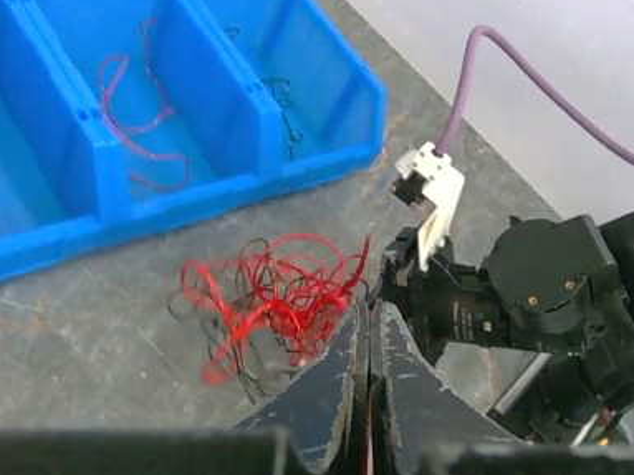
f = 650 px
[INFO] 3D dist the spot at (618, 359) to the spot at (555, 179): 383 mm
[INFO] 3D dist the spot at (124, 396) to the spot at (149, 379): 23 mm
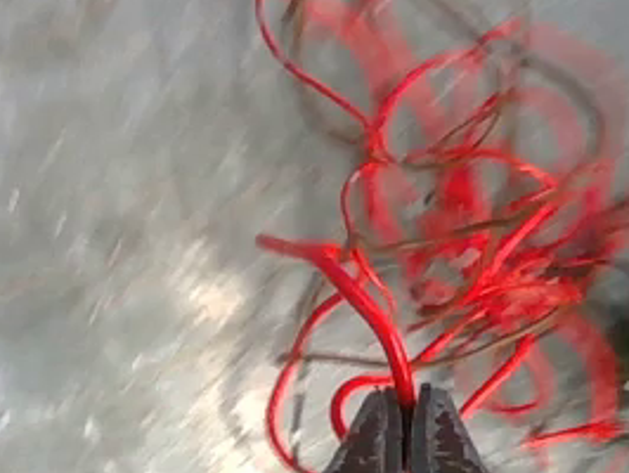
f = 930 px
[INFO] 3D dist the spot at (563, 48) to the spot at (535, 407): 117 mm
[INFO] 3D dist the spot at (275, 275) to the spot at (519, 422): 96 mm
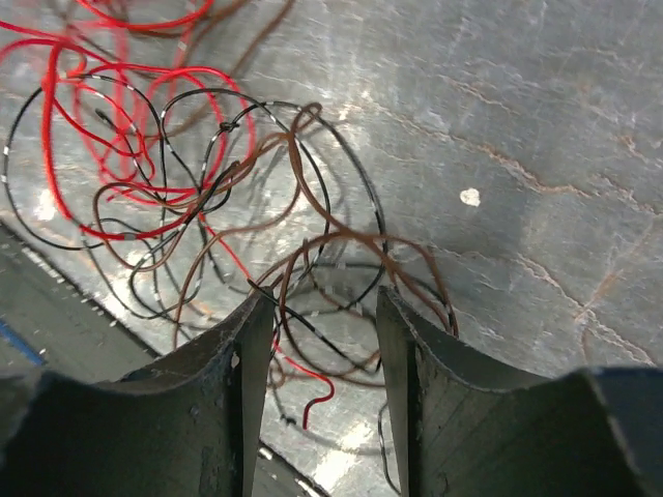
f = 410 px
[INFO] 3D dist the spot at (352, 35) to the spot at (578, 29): 73 mm
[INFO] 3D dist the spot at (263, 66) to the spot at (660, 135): 137 mm
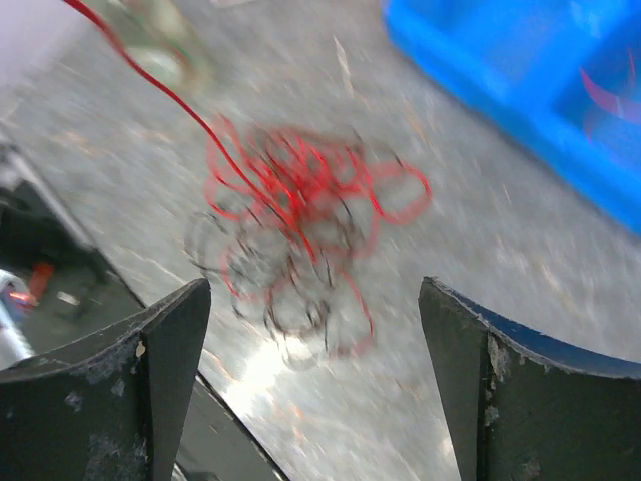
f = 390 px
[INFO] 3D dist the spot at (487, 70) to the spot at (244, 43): 277 mm
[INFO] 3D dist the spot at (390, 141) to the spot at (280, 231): 132 mm
